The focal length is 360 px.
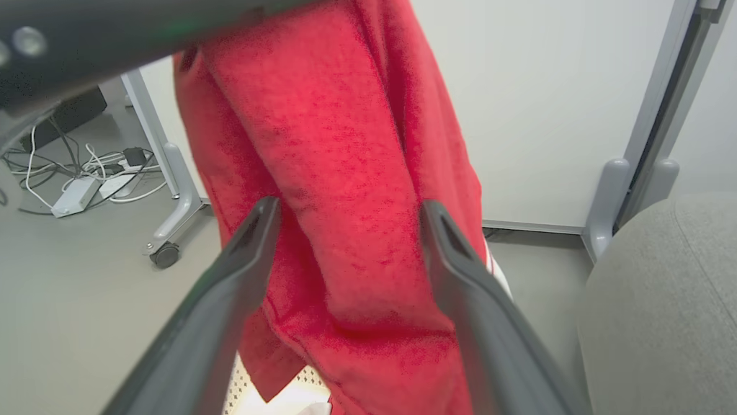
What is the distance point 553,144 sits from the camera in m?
0.642

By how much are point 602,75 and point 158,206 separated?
45.51 inches

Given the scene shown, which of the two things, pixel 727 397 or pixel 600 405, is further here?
pixel 600 405

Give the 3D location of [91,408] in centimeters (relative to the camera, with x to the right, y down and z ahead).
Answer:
(-46.9, 34.2, 56.7)

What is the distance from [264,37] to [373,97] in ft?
0.105

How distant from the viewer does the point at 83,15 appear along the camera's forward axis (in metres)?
0.056

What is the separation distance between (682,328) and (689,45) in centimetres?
45.4

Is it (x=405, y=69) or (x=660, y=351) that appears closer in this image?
(x=405, y=69)

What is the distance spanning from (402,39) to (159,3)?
0.190ft

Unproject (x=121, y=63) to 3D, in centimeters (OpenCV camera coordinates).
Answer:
(-4.8, -2.8, 6.4)

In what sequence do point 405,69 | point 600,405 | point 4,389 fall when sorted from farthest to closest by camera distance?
point 4,389
point 600,405
point 405,69

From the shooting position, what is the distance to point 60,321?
2.363 ft

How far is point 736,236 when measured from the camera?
1.054 feet

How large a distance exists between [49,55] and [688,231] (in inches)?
18.85

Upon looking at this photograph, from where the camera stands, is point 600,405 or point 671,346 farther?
point 600,405

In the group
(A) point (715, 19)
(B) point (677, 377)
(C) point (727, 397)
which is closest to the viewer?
(C) point (727, 397)

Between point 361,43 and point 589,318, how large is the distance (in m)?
0.513

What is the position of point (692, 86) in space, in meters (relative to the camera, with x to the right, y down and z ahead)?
(0.506, -0.189, 0.538)

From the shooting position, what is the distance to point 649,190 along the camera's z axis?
2.141ft

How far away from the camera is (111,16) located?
2.31 inches

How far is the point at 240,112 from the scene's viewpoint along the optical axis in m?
0.088

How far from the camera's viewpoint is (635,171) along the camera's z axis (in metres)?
0.653

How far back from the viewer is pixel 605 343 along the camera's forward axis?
41.2 cm
